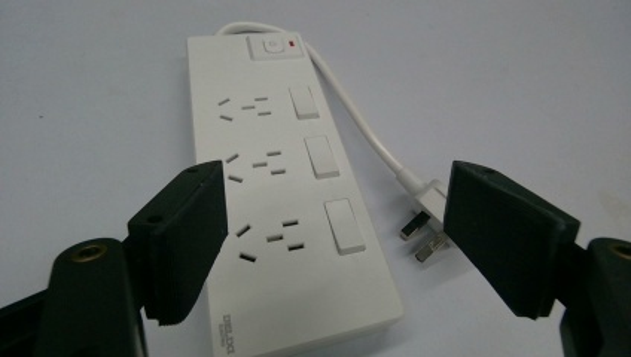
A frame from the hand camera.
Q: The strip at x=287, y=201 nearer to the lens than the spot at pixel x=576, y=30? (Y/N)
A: Y
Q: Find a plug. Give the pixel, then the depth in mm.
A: x=423, y=223, 178 mm
